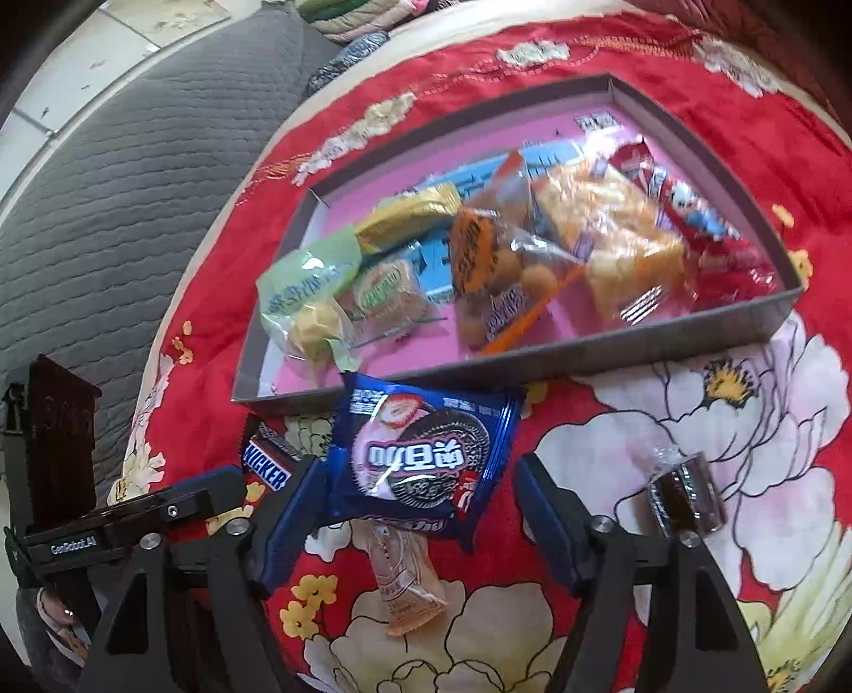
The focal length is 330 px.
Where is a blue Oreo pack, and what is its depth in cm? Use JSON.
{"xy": [415, 458], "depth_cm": 11.1}
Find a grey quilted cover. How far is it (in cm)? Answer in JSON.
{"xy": [190, 145], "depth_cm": 53.0}
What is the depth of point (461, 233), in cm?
13.5
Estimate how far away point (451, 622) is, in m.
0.10
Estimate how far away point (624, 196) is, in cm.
10.3
